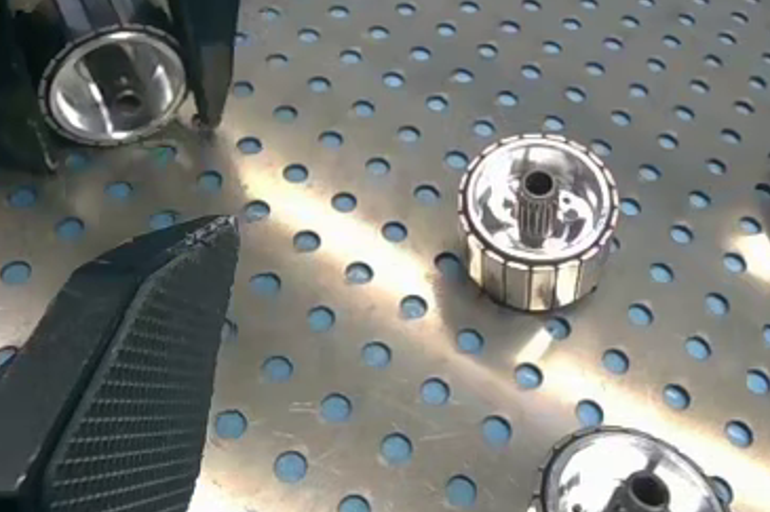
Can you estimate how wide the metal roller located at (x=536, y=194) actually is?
37 mm
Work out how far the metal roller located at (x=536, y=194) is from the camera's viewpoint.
197 mm
